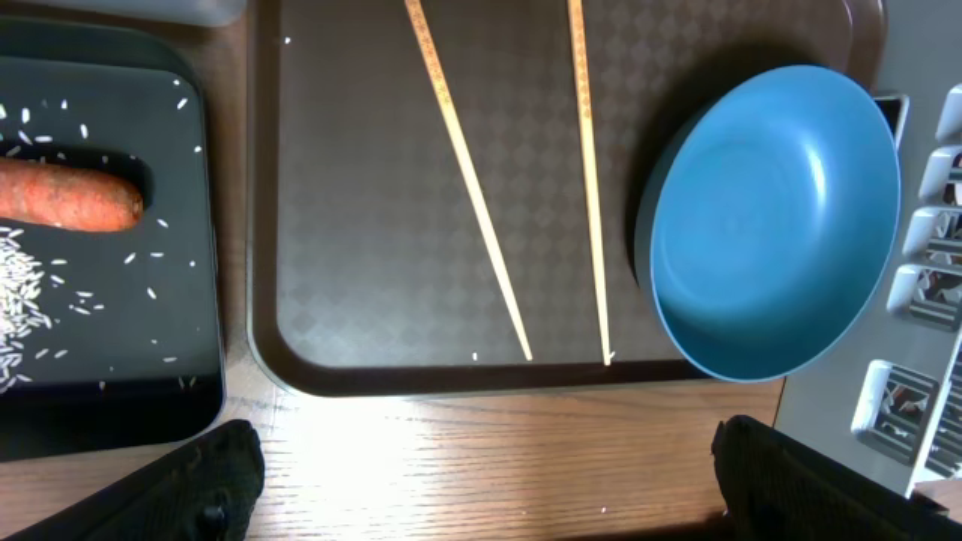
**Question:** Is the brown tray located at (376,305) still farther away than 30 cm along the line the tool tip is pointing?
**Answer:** No

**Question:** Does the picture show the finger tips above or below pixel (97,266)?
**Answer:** In the picture, the finger tips are below pixel (97,266).

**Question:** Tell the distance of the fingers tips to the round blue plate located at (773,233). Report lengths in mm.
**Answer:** About 349 mm.

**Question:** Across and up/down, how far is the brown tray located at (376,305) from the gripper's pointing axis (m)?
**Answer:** It's 0.063 m left and 0.073 m down.

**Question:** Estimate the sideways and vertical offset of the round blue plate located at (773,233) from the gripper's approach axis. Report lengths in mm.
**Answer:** Go 215 mm right and 62 mm down.

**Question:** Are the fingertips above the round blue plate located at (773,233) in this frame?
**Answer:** No.

